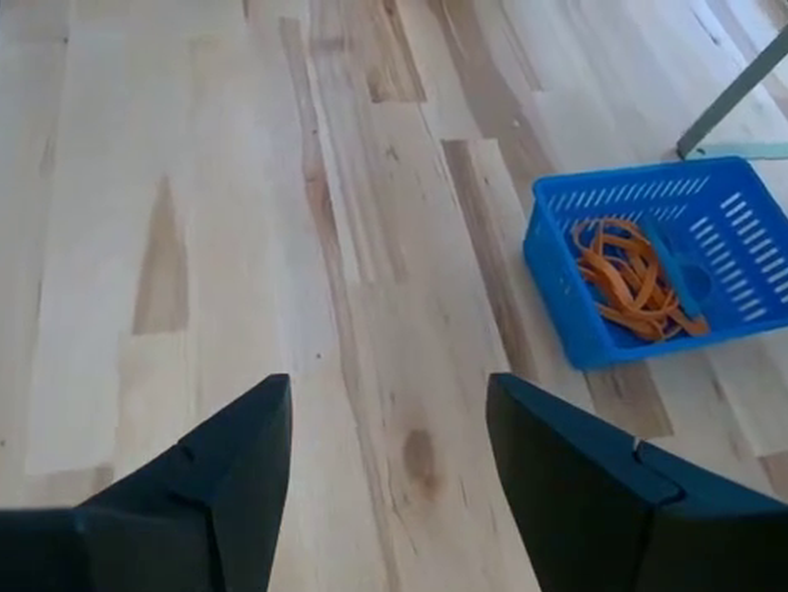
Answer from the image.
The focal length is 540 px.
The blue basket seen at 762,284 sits 0.33 metres from the gripper's fingertips.
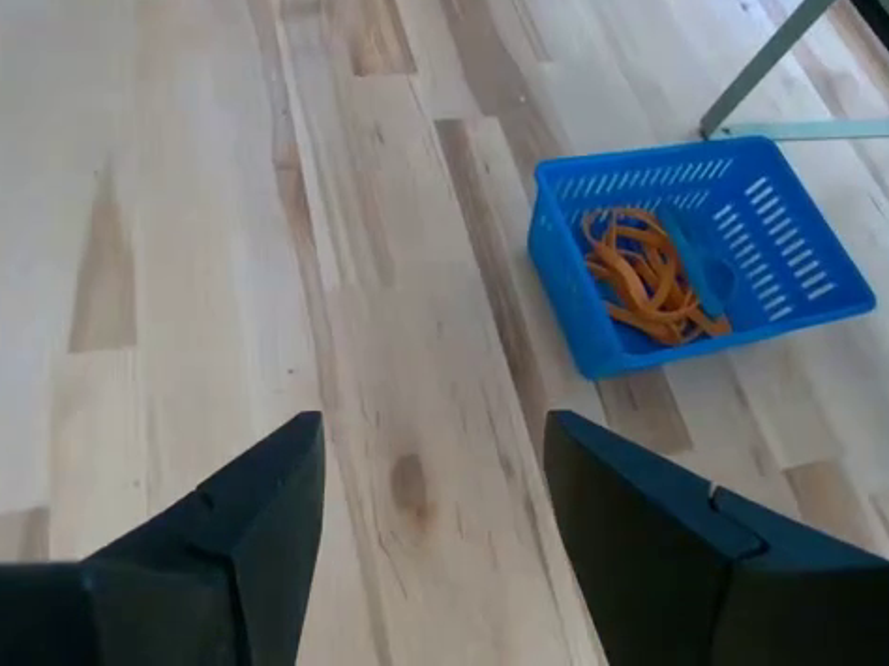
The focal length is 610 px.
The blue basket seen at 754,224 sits 0.33 metres from the gripper's fingertips.
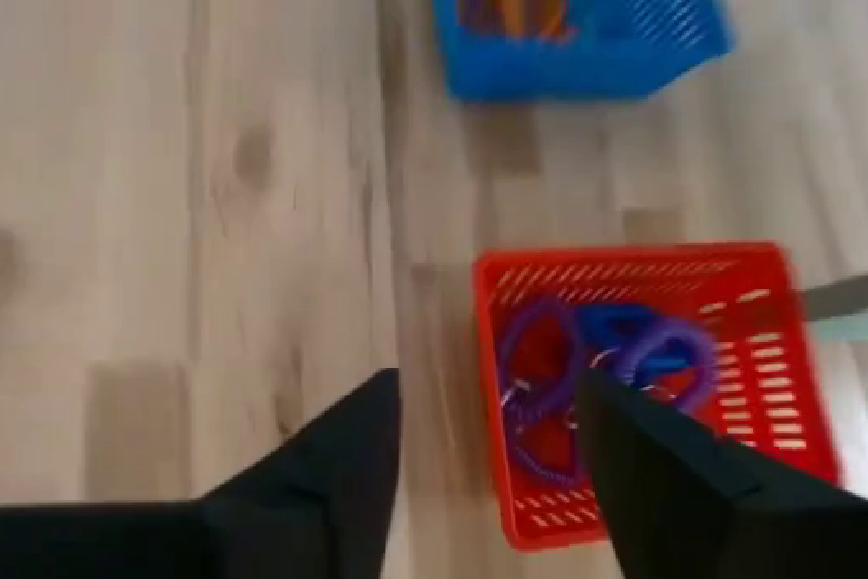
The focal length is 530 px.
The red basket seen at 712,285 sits 0.20 metres from the gripper's fingertips.
